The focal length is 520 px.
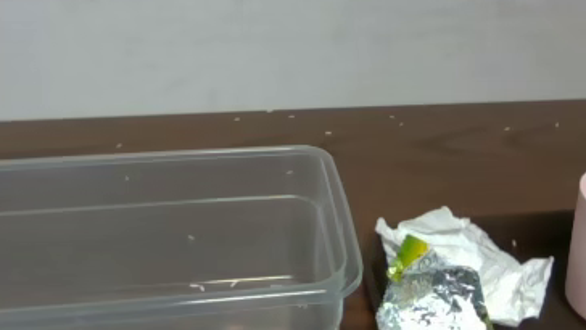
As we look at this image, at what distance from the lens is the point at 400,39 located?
586 millimetres

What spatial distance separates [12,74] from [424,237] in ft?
1.59

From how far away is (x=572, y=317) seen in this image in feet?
1.02

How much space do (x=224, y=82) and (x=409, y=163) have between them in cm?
23.4

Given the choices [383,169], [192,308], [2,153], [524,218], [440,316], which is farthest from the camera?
[2,153]

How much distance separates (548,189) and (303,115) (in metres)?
0.27

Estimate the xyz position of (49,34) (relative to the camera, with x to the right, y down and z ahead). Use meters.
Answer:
(-0.256, -0.137, 0.572)

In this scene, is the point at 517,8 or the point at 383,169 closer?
the point at 383,169

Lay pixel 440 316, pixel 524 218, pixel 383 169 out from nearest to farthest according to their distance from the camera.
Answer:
pixel 440 316 < pixel 524 218 < pixel 383 169

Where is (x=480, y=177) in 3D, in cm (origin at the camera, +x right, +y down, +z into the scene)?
(17.3, 1.2, 47.2)

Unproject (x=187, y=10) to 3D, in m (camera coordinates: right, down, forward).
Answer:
(-0.110, -0.162, 0.565)

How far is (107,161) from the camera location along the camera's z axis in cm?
31.8

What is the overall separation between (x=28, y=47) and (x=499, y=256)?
1.701 ft

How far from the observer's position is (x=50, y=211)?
32.8cm

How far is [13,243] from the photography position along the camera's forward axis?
13.23 inches

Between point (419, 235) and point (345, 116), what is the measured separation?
0.27 m

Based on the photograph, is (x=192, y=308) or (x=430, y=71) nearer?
(x=192, y=308)

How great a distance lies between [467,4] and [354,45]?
13.1cm

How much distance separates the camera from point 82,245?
13.35 inches

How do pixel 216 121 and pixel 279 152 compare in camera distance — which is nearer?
pixel 279 152

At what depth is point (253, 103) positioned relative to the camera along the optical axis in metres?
0.62

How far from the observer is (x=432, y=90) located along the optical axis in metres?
0.62

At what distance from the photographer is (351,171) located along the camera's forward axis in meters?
0.49
